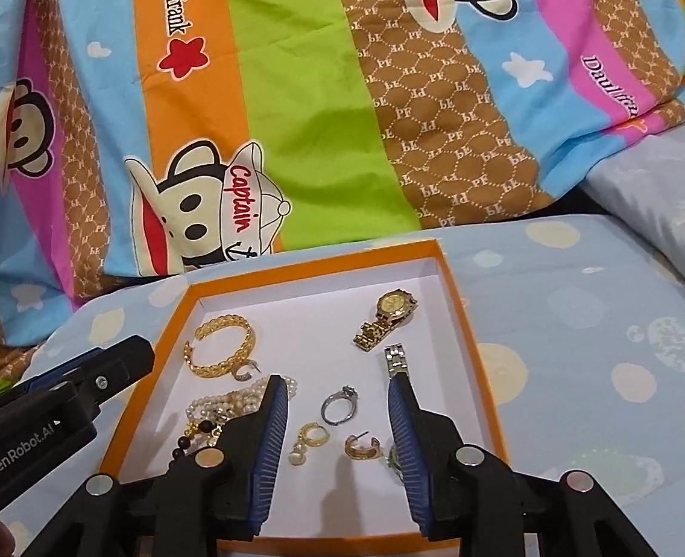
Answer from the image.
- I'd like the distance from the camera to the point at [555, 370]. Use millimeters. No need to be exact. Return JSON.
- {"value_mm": 187}
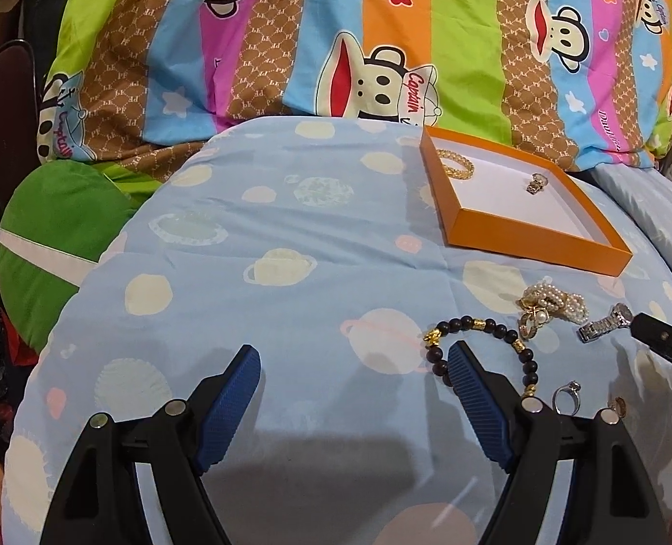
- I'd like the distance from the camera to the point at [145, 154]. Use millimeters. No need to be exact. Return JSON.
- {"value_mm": 407}
